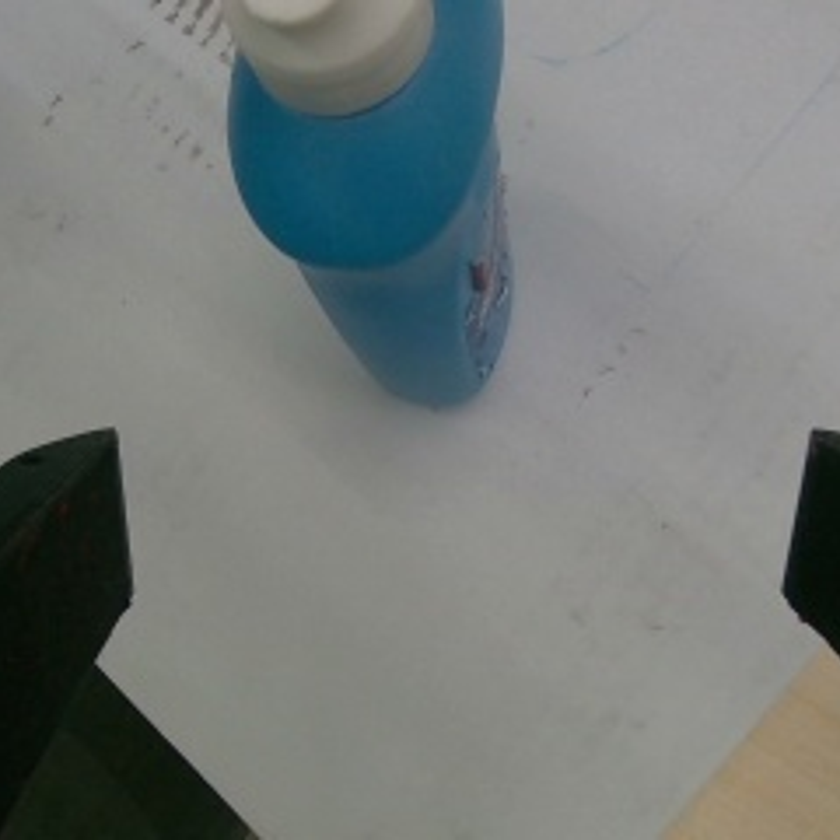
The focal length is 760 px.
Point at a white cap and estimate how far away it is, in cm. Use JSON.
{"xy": [337, 50], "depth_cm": 11.5}
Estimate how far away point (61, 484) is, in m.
0.080
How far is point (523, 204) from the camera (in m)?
0.301
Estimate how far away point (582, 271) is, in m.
0.293
